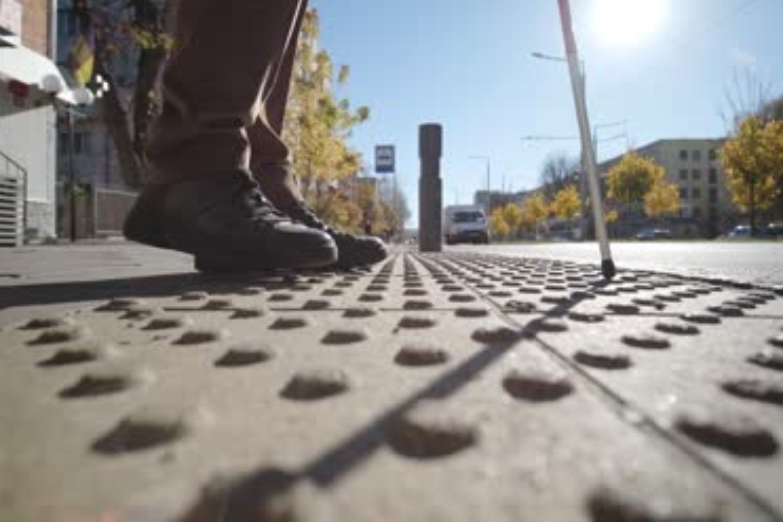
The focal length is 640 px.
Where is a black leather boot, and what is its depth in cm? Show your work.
Pixel: (226, 227)
Opposite edges: (134, 208), (336, 250)
Span in the image = √((336 − 134)² + (250 − 208)²) = 206 px
Real span ≈ 27.0 cm
Distance from the camera = focal length × real span / span in the image = 640 × 27.0 / 206 = 83.9 cm
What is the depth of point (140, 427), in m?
0.532
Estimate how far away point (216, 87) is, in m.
0.834
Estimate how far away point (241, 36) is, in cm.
82.2
